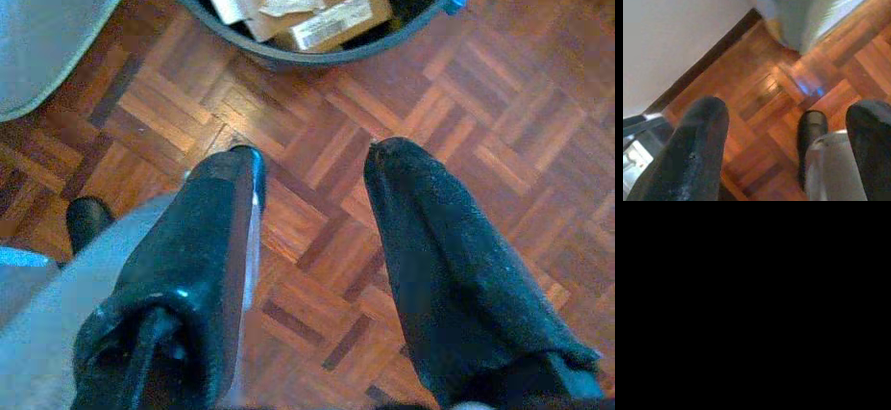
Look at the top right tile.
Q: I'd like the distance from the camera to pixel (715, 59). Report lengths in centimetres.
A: 63.2 cm
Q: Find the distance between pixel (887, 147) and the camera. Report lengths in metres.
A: 0.071 m
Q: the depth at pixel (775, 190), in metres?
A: 0.676 m
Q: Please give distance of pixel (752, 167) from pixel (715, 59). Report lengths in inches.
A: 11.0 in
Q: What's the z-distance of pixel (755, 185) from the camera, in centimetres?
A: 68.1 cm
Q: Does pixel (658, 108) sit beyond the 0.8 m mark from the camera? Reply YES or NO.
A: NO
